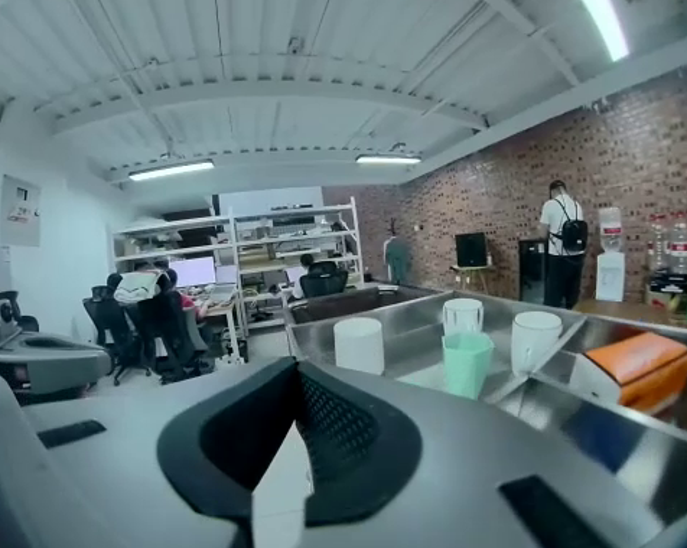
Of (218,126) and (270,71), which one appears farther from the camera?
(218,126)

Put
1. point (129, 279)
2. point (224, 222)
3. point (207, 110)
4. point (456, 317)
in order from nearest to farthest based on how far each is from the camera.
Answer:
point (456, 317) < point (129, 279) < point (207, 110) < point (224, 222)

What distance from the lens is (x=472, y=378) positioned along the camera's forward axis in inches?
10.33

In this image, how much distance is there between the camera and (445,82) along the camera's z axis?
188.0cm

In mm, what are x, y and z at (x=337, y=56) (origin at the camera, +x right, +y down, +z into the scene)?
(42, -1868, 1385)

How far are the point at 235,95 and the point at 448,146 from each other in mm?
3480

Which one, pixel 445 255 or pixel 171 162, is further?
pixel 445 255

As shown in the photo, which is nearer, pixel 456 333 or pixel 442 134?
pixel 456 333

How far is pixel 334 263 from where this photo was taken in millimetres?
2305

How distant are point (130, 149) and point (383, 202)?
5.245 metres

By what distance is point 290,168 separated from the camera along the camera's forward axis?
3476mm

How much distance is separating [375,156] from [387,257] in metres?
2.483

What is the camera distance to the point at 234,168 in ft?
10.061

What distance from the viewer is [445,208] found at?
3.782 m

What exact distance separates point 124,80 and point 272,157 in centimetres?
234.2

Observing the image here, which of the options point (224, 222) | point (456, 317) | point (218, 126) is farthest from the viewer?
point (224, 222)

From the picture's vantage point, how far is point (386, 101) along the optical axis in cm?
198.3

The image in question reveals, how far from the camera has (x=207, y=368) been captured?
192.0 cm

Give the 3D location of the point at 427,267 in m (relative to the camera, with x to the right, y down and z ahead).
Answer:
(1.706, -0.113, 4.398)

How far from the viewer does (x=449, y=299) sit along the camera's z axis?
1.880ft

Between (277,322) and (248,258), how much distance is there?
1.049 meters

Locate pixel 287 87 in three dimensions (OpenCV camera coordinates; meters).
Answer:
(-0.446, -1.755, 1.576)

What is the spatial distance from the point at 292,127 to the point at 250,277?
232.4 cm
